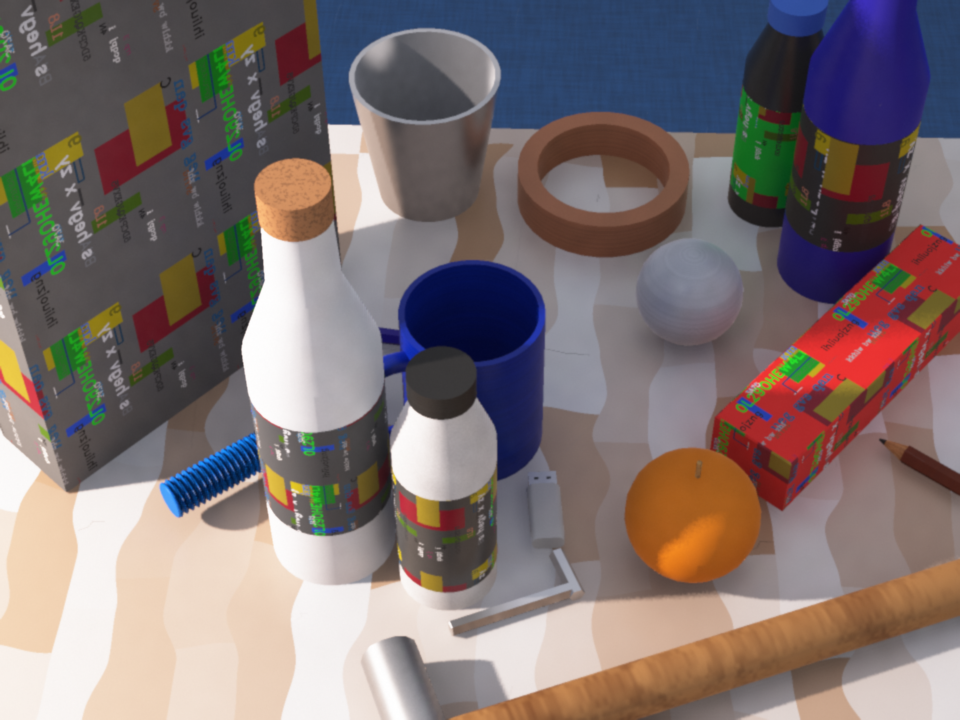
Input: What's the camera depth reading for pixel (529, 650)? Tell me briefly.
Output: Along the camera's viewing axis, pixel (529, 650) is 803 millimetres out.
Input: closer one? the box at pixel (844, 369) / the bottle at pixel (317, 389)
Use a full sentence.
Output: Of the box at pixel (844, 369) and the bottle at pixel (317, 389), the one in front from the camera's view is the bottle.
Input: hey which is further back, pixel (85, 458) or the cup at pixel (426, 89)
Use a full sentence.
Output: Checking pixel (85, 458) against the cup at pixel (426, 89), the farther from the camera turns out to be the cup at pixel (426, 89).
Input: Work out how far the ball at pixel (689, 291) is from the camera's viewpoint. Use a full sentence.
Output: The distance from the camera to the ball at pixel (689, 291) is 889 millimetres.
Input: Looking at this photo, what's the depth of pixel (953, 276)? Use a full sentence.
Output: Seen from the camera, pixel (953, 276) lies at a depth of 910 millimetres.
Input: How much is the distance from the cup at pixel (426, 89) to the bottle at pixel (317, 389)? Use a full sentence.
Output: As the crow flies, the cup at pixel (426, 89) to the bottle at pixel (317, 389) is 329 millimetres.
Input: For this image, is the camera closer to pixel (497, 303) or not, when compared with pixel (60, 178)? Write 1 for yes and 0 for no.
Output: 0
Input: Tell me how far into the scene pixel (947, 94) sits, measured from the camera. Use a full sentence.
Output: As far as I can tell, pixel (947, 94) is 2102 millimetres from the camera.
